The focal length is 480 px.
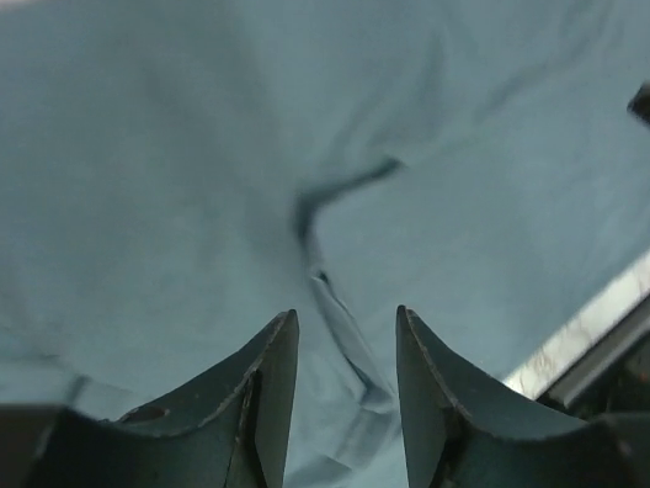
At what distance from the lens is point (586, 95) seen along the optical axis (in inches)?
15.81

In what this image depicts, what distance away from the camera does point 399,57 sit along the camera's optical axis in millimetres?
298

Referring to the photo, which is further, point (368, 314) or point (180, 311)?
point (368, 314)

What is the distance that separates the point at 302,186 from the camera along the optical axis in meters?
0.28

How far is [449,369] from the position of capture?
93mm

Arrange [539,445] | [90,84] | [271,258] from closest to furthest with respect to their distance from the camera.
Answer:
1. [539,445]
2. [90,84]
3. [271,258]

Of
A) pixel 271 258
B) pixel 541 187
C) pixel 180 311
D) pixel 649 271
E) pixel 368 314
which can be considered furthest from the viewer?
pixel 649 271

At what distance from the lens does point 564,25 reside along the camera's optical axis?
1.217 ft

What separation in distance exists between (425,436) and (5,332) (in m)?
0.21

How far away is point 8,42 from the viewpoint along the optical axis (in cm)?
20.3

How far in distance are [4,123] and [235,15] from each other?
11.6 cm

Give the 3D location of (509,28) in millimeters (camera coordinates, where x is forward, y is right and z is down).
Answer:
(341, 132, -154)

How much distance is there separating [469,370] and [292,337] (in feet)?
0.17

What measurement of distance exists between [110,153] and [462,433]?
0.706 ft

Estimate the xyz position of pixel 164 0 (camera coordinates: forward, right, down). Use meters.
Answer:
(0.229, -0.074, -0.113)

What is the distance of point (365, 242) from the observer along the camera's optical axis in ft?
1.02

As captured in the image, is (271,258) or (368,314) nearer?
(271,258)

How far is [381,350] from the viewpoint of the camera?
33.6 cm

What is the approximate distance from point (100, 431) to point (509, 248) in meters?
0.39

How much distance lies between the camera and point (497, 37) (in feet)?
1.11

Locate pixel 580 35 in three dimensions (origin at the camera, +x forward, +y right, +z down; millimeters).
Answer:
(383, 207, -170)

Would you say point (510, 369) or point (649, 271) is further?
point (649, 271)

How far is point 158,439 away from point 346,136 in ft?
0.85
